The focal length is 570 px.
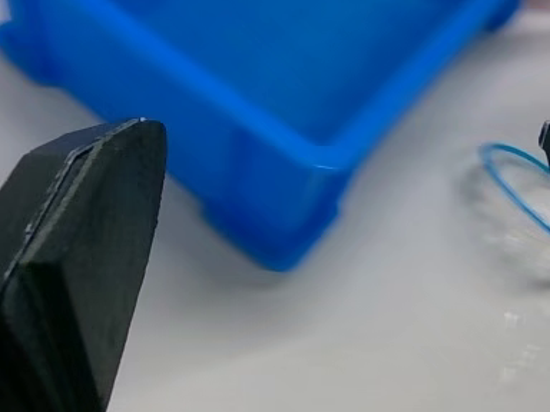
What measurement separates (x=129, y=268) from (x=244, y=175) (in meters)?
0.134

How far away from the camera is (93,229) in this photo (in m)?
0.068

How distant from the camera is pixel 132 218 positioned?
3.26 inches

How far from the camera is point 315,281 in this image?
0.793 ft

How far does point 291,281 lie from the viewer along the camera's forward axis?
0.240 metres

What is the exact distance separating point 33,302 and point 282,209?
15.6 cm

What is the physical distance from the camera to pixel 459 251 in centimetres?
26.6

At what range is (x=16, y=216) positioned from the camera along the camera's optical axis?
0.064 meters

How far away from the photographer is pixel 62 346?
66 millimetres

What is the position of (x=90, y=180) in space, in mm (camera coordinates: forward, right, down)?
(68, -22, -3)

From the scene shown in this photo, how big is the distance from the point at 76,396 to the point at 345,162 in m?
0.132

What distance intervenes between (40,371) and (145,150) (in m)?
0.037

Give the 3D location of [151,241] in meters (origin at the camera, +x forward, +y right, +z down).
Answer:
(0.095, -0.020, 0.006)

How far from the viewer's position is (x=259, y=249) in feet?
0.796

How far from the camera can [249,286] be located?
0.236 meters

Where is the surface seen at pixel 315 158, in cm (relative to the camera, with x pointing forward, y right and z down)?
(18.6, 1.3, -1.6)
